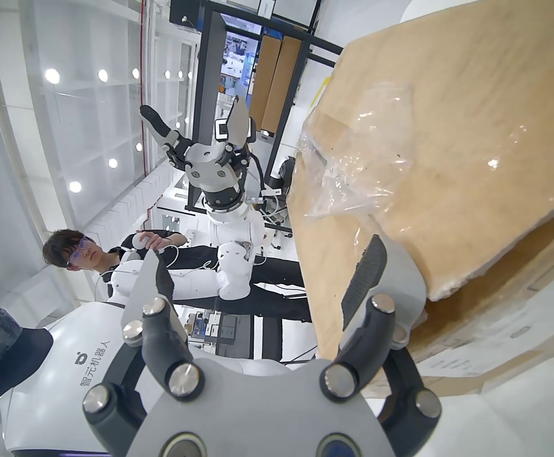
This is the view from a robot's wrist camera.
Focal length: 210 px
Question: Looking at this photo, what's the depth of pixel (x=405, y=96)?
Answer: 0.125m.

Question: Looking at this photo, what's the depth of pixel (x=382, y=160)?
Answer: 0.129m.

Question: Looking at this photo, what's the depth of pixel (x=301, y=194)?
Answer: 0.294m.

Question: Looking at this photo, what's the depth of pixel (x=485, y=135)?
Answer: 0.076m.

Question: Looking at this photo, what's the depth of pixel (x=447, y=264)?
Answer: 0.080m.

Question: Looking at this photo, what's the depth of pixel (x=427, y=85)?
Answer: 0.110m.

